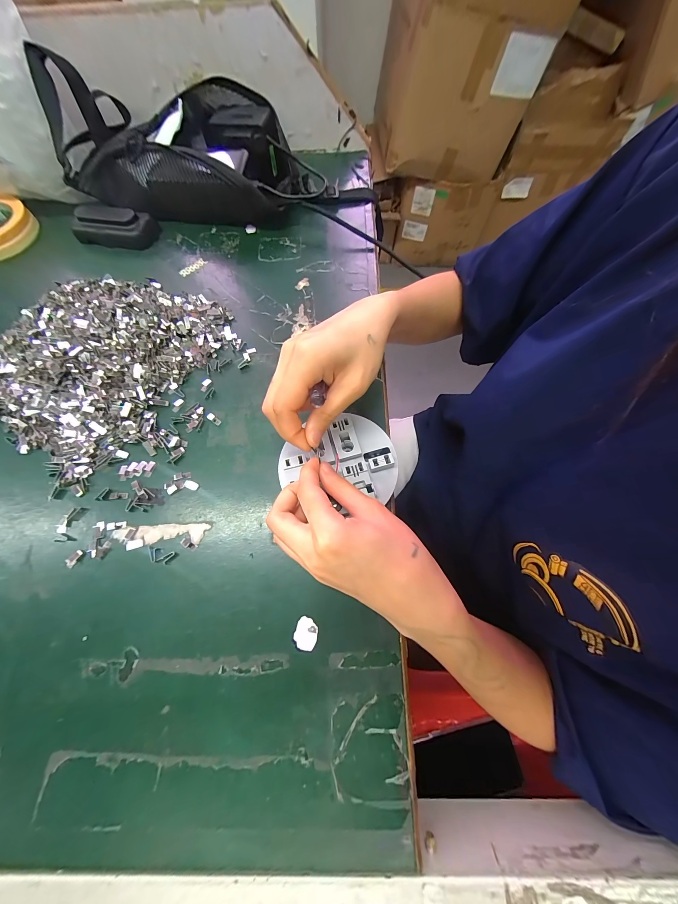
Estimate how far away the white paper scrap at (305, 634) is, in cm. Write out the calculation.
Opposite edges: (305, 616), (305, 652)
Physical span ≈ 2.7 cm
Apparent span = 652 - 616 = 36 px
Focal length ≈ 280 px
Distance = focal length · physical span / apparent span = 280 · 2.7 / 36 = 21.0 cm
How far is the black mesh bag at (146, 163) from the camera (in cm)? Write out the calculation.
Opposite edges: (47, 124), (299, 170)
Physical span ≈ 33.8 cm
Apparent span = √((299 - 47)² + (170 - 124)²) = 256 px
Distance = focal length · physical span / apparent span = 280 · 33.8 / 256 = 37.0 cm
